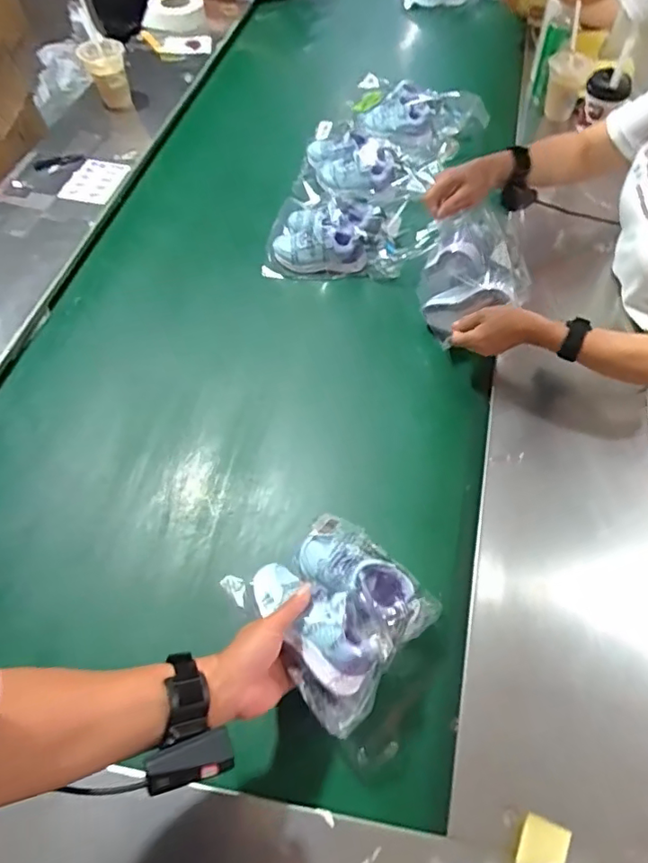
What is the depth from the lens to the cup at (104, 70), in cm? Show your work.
Edges: (101, 37), (113, 111)
Physical span parallel to the image plane ≈ 16.5 cm
Span in the image = sqrt((113 - 101)^2 + (111 - 37)^2) = 75 px
Focal length ≈ 540 px
Depth = focal length * physical span / span in the image = 540 * 16.5 / 75 = 118.8 cm
